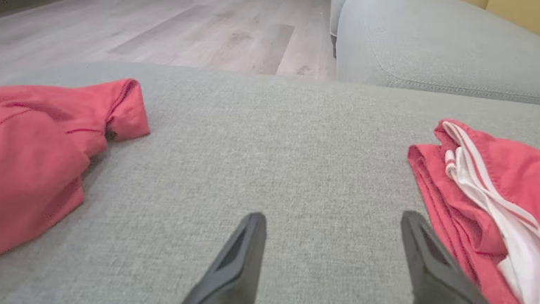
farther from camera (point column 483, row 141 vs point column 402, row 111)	point column 402, row 111
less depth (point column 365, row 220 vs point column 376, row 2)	point column 365, row 220
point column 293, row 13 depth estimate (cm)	260.6
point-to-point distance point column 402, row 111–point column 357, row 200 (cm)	14.9
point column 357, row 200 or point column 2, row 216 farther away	point column 357, row 200
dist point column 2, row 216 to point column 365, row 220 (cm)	17.2
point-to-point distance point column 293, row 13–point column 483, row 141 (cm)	259.4
